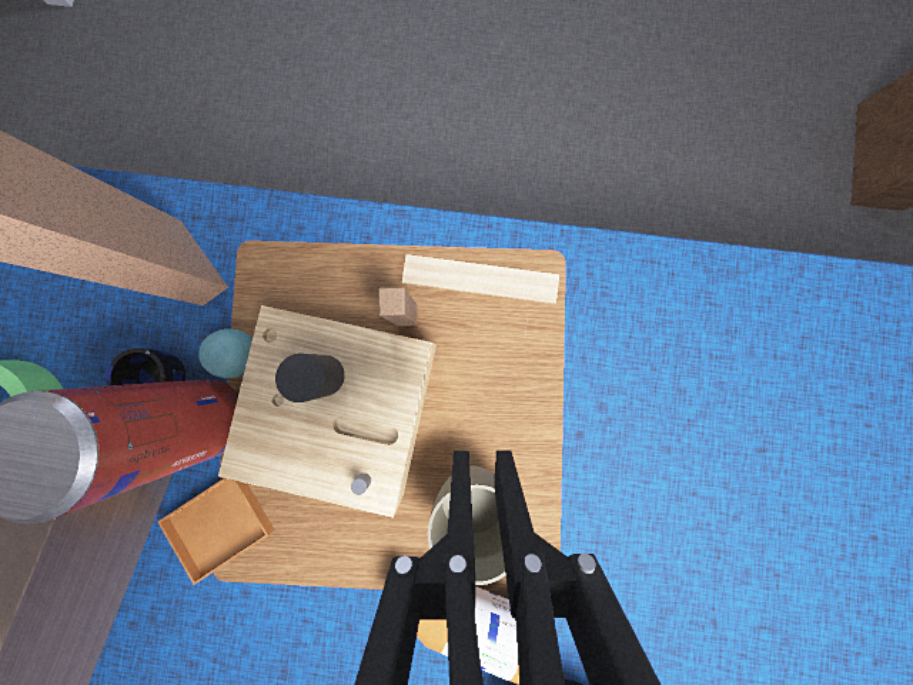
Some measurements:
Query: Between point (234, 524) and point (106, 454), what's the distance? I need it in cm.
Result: 14
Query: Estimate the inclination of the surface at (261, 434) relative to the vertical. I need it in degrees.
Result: 90
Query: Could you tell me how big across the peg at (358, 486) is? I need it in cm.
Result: 1
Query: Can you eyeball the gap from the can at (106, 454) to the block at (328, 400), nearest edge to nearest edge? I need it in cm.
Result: 1
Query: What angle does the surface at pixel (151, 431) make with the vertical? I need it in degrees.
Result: 0
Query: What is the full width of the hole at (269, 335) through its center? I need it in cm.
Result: 1
